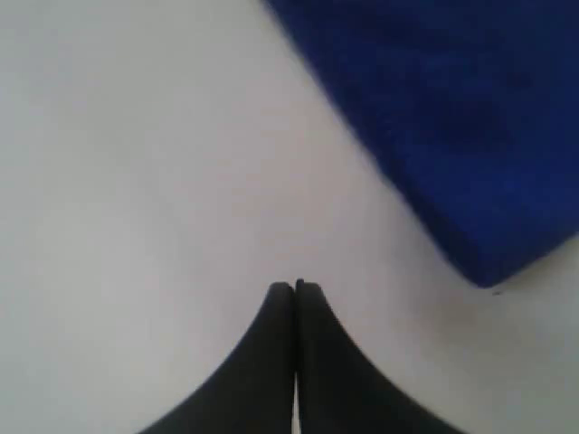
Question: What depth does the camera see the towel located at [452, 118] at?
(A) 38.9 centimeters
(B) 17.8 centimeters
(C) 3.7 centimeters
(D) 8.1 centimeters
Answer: B

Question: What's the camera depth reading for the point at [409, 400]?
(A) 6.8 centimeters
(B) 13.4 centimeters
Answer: A

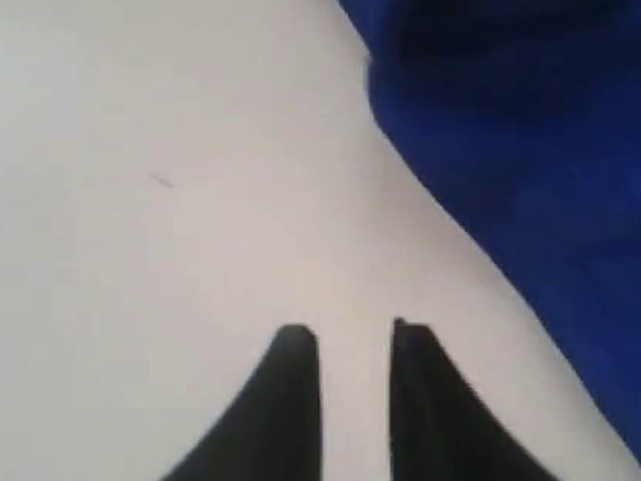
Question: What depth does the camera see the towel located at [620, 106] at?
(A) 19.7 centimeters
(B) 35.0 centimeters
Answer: A

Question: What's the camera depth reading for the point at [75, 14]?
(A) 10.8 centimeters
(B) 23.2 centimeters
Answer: B

